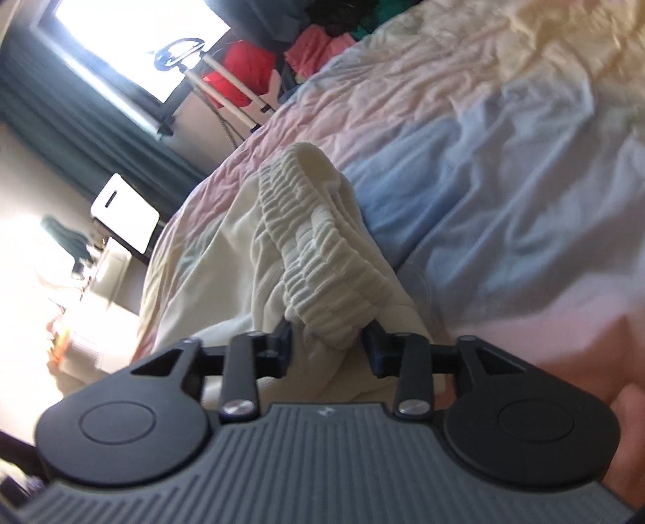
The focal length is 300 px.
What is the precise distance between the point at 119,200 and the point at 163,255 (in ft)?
3.140

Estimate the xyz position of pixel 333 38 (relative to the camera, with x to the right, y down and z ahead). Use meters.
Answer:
(0.027, -0.946, 1.099)

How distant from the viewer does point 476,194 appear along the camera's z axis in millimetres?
203

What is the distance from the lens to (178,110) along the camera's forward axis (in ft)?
4.977

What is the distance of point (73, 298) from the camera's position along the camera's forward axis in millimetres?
1076

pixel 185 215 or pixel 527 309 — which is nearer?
pixel 527 309

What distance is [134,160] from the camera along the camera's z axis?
61.06 inches

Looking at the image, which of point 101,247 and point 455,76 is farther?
point 101,247

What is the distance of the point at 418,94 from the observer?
1.111ft

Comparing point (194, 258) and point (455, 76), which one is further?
point (194, 258)

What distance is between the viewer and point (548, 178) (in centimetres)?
16.3

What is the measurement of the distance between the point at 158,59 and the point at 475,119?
3.692 feet

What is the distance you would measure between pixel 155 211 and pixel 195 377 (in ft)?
5.437

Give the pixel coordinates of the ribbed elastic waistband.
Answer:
(319, 258)

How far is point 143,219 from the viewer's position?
1346mm

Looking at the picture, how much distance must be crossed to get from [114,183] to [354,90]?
4.481 ft

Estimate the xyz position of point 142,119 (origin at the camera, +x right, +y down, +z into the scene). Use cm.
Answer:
(-116.3, -82.7, 149.0)

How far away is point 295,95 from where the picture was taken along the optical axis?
58.4 cm
